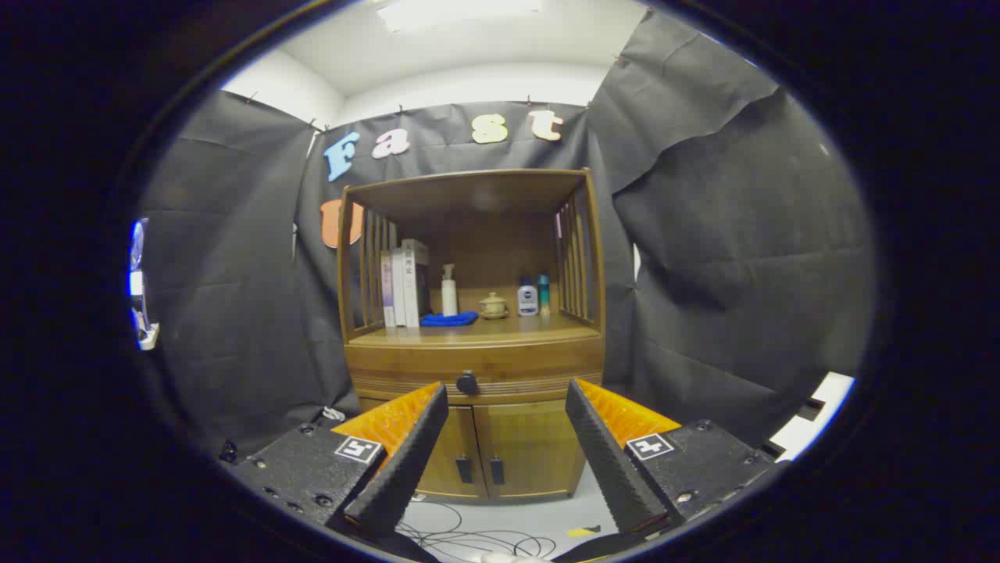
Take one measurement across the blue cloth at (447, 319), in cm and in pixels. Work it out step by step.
Physical size ≈ 16.3 cm
Opposite edges: (420, 322), (478, 317)
Size in the image = √((478 - 420)² + (322 - 317)²) = 58 px
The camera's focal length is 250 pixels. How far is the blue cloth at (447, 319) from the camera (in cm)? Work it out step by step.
Depth = focal length · physical size / size in the image = 250 · 16.3 / 58 = 70.3 cm
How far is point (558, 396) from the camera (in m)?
0.460
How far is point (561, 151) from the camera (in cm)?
116.4
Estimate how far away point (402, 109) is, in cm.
110.9
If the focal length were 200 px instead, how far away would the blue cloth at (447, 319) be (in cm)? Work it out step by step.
Depth = focal length · physical size / size in the image = 200 · 16.3 / 58 = 56.2 cm
